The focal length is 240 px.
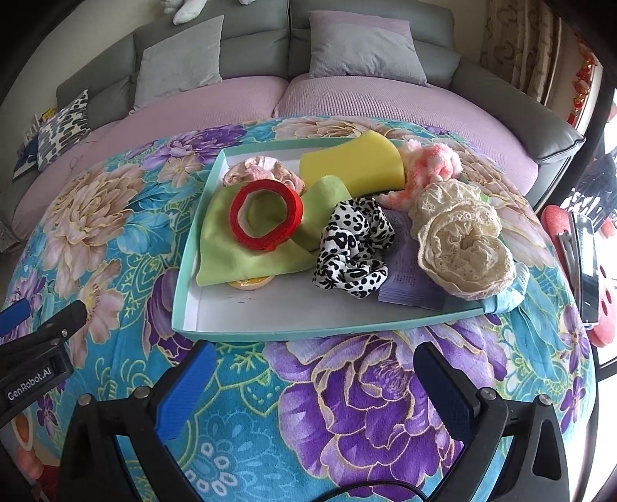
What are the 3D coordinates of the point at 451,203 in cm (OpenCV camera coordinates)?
(10.0, -5.0, 14.5)

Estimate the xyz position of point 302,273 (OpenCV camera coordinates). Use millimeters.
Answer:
(-8, 1, 192)

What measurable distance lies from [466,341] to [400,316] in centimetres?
6.3

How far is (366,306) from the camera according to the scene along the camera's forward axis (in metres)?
0.18

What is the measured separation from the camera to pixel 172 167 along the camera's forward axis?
29.1cm

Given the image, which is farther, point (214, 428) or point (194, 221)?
point (194, 221)

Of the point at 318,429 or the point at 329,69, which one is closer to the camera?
the point at 318,429

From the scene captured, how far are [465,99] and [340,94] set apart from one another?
566 mm

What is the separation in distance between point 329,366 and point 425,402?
7.6 centimetres

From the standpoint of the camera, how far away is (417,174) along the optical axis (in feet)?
0.59

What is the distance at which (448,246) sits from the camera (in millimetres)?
148

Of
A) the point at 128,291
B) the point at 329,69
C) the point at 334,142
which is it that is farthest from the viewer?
the point at 329,69

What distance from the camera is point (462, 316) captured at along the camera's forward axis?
0.15 metres

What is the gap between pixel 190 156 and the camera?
0.988 feet

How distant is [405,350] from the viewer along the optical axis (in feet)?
0.52

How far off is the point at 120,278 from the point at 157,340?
0.309ft

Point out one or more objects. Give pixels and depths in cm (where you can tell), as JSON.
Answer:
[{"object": "shallow teal tray", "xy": [309, 334], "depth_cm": 14.6}, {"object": "cream lace scrunchie", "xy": [463, 239]}, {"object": "light green cloth", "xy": [231, 251], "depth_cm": 17.6}, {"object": "yellow sponge", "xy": [353, 164], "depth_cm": 19.8}, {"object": "pink fluffy scrunchie", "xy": [432, 164], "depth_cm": 16.9}, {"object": "red fabric ring", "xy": [266, 214]}]

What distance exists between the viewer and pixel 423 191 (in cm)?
17.8
